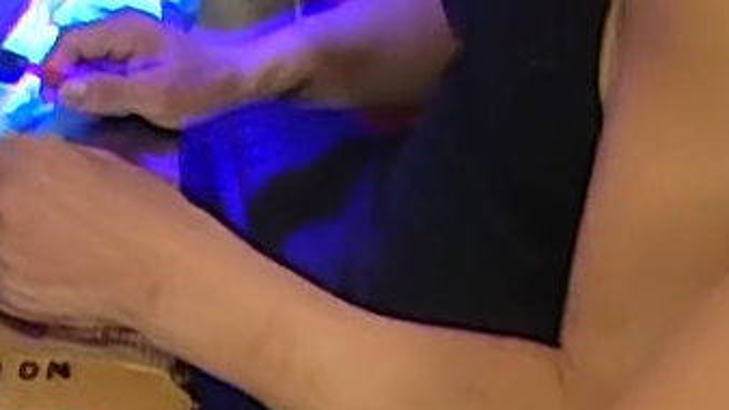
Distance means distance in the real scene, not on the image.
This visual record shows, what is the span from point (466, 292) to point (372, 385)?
1.082 feet

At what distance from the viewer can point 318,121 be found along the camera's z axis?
963 millimetres

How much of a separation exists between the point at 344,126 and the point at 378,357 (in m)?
0.419

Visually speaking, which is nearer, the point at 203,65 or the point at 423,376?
the point at 423,376

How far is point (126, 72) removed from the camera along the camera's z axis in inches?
32.36

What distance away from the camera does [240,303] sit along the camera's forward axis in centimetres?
61.2

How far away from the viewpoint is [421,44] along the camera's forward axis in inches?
37.88

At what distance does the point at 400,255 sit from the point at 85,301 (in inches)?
12.21

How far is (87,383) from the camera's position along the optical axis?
25.31 inches

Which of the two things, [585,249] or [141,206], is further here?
[141,206]

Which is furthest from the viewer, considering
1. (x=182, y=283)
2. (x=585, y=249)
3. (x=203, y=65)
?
(x=203, y=65)

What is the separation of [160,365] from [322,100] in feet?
1.079

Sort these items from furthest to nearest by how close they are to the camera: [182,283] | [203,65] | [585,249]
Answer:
[203,65] > [182,283] > [585,249]

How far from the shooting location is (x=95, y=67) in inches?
32.31

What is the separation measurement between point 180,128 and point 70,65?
0.283 feet

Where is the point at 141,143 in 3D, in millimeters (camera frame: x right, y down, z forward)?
(-144, -40, 856)

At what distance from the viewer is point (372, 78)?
0.940 meters

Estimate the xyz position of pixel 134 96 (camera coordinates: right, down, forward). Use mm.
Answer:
(-145, -69, 834)

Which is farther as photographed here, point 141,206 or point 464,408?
point 141,206

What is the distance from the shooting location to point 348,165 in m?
1.031

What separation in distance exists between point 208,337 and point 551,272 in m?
0.329

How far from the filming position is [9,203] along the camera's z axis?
2.036 feet

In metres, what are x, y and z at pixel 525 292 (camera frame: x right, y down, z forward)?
(0.106, 0.058, 0.895)
